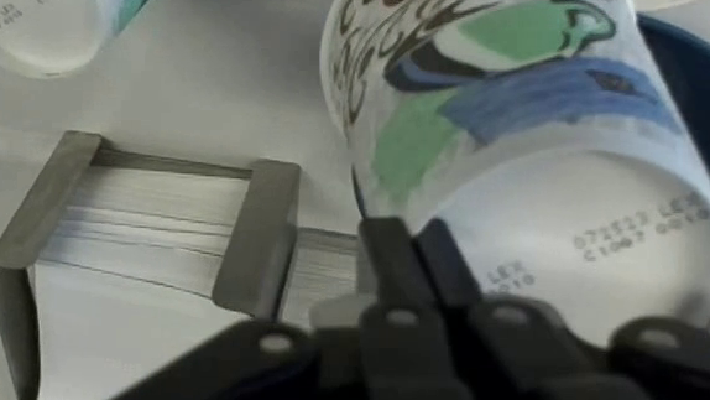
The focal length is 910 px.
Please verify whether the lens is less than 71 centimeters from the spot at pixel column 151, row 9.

Yes.

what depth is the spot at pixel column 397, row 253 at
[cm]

Roughly 15.3 centimeters from the viewpoint.

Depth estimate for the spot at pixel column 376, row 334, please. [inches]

The spot at pixel column 376, row 334 sits about 4.9 inches away.

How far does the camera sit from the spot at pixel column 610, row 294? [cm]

19.1 centimeters, roughly.

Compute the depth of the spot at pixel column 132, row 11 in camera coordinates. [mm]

Estimated at 331 millimeters.

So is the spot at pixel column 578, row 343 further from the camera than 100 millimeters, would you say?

Yes.

